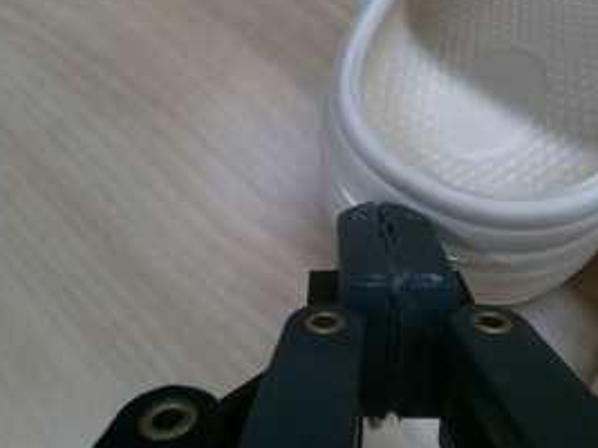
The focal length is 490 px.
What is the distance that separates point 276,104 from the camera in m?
0.191

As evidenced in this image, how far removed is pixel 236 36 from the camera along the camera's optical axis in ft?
0.685

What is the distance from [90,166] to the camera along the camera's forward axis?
191 millimetres

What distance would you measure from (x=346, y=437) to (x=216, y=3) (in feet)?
0.692

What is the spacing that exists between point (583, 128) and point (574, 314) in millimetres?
58

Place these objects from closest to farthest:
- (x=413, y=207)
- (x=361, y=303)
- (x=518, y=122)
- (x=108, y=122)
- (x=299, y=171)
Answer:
(x=361, y=303), (x=413, y=207), (x=518, y=122), (x=299, y=171), (x=108, y=122)

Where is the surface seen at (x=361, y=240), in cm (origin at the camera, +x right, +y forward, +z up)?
(1.2, 9.2, -0.3)

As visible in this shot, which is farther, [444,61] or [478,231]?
[444,61]

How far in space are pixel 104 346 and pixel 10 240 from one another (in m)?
0.057

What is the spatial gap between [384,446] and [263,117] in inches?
4.82

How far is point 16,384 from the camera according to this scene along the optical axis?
160 mm

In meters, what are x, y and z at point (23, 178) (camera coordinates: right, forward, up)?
(-0.104, 0.194, 0.018)

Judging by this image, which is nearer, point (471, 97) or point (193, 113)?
point (471, 97)

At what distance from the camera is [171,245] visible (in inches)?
6.77

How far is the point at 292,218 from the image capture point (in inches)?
6.66

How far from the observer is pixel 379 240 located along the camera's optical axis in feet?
0.301

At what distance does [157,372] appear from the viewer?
15.4cm

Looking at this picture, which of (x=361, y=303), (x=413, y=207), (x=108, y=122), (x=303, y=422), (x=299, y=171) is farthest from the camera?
(x=108, y=122)

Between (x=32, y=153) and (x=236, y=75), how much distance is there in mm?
85

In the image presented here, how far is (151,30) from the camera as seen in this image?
0.713ft

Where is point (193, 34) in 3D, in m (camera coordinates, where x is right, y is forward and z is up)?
(-0.045, 0.213, 0.082)

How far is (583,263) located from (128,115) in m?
0.173

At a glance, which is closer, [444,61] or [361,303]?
[361,303]
